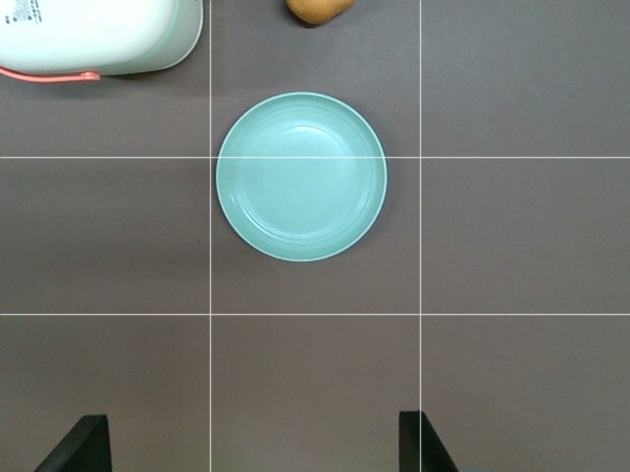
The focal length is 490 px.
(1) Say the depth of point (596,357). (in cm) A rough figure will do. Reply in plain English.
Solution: Roughly 66 centimetres from the viewpoint.
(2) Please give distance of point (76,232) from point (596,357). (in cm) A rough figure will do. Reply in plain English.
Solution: Somewhere around 69 centimetres.
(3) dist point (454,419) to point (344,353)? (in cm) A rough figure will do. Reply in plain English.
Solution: The distance is about 18 centimetres.
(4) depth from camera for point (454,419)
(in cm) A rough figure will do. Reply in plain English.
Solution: It's roughly 68 centimetres from the lens.
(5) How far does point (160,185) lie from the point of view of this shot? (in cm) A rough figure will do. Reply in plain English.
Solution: About 59 centimetres from the camera.
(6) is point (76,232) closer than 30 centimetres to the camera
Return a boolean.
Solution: false
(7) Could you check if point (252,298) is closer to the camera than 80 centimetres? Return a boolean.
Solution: true
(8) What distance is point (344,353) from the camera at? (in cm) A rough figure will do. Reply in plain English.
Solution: About 65 centimetres.
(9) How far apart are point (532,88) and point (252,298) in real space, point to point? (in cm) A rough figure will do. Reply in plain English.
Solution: About 42 centimetres.
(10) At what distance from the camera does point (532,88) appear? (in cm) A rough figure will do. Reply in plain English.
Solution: Its depth is about 57 centimetres.
